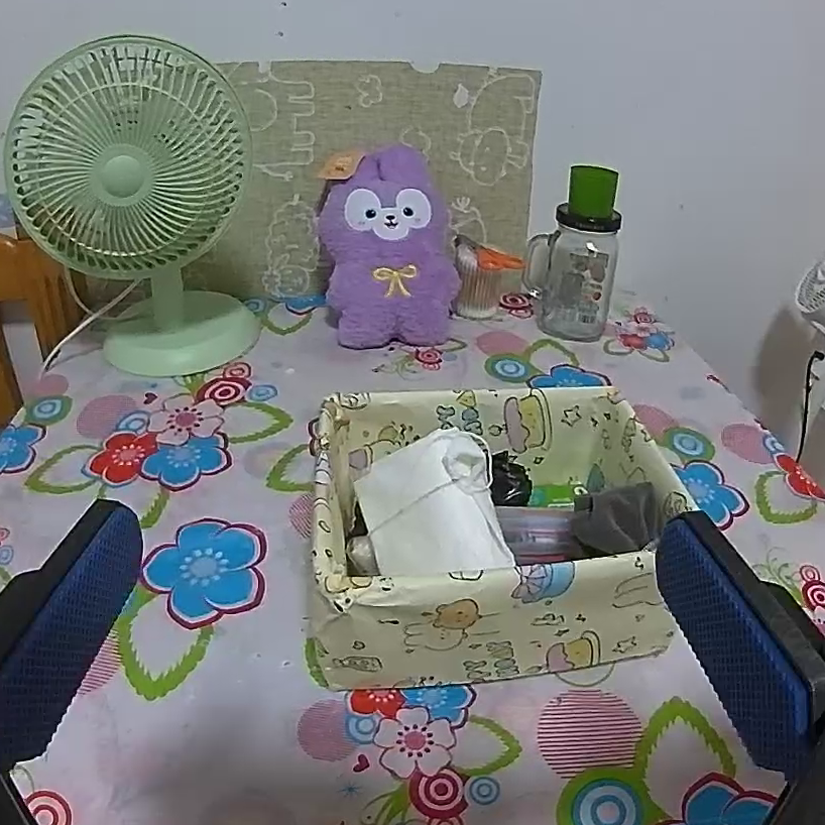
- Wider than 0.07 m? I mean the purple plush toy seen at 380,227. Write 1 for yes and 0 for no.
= 1
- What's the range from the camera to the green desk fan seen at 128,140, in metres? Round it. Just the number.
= 0.44
